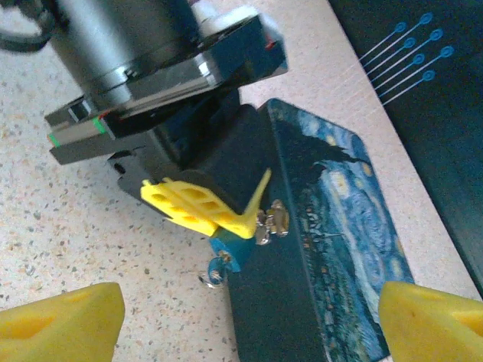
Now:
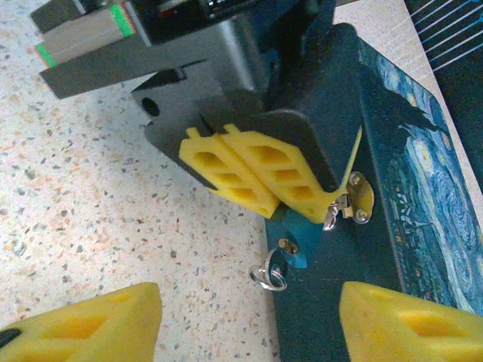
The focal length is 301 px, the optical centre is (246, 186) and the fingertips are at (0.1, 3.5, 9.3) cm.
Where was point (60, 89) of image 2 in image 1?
[61, 160]
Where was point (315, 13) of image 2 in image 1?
[220, 104]
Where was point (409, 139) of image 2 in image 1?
[324, 171]
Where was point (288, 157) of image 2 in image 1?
[206, 194]
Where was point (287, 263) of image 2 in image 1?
[225, 267]
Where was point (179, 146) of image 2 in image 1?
[140, 191]
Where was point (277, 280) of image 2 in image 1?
[216, 280]
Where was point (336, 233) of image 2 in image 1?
[268, 245]
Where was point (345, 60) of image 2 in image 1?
[242, 131]
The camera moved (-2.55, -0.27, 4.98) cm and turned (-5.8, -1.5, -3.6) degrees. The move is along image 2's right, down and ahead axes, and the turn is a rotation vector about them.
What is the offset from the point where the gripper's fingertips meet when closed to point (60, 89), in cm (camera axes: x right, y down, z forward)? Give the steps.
In image 1: (61, 160)
Lens distortion: small
With the camera's turn undone = (61, 160) rotated by (5.8, 1.5, 3.6) degrees = (72, 118)
Disparity in y = 118 − 89 = 29 px
Pixels from centre = 118 − 186 = -68 px
Depth = (focal length × move down − pixels from centre × move ahead) ÷ disparity = (301 × (-0.27) − (-68) × 4.98) ÷ 29 = (-81.27 − (-338.64)) ÷ 29 = 257.37 ÷ 29 = 8.9 cm
Right of the camera = (x − centre x) × depth ÷ focal length = (60 − 246) × 8.9 ÷ 301 = -5.5 cm
Down from the camera = (y − centre y) × depth ÷ focal length = (89 − 186) × 8.9 ÷ 301 = -2.9 cm
From the fingertips = (right, down, depth) − fingertips = (-5.5, -2.9, 8.9) − (0.1, 3.5, 9.3) = (-5.6, -6.4, -0.4) cm
Between the fingers? no
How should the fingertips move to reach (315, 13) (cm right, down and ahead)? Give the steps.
In image 1: (220, 104)
Lens distortion: small
With the camera's turn undone = (220, 104) rotated by (5.8, 1.5, 3.6) degrees = (234, 69)
Disparity in x = 234 − 315 = -81 px
Pixels from centre = 234 − 246 = -12 px
Depth = (focal length × move right − pixels from centre × move ahead) ÷ disparity = (301 × (-2.55) − (-12) × 4.98) ÷ (-81) = (-767.55 − (-59.76)) ÷ (-81) = -707.79 ÷ (-81) = 8.7 cm
Right of the camera = (x − centre x) × depth ÷ focal length = (315 − 246) × 8.7 ÷ 301 = 2.0 cm
Down from the camera = (y − centre y) × depth ÷ focal length = (13 − 186) × 8.7 ÷ 301 = -5.0 cm
From the fingertips = (right, down, depth) − fingertips = (2.0, -5.0, 8.7) − (0.1, 3.5, 9.3) = (1.9, -8.5, -0.6) cm
Between the fingers? no
